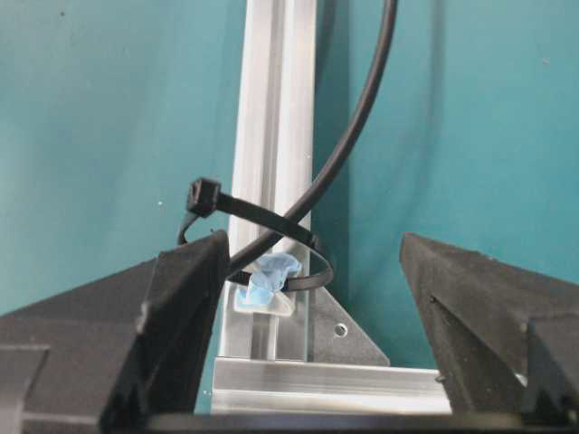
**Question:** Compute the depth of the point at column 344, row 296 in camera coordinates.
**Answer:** 233 millimetres

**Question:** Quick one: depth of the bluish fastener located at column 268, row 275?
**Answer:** 194 millimetres

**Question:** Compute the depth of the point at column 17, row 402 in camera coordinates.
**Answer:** 64 millimetres

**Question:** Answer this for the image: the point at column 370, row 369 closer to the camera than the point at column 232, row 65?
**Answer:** yes

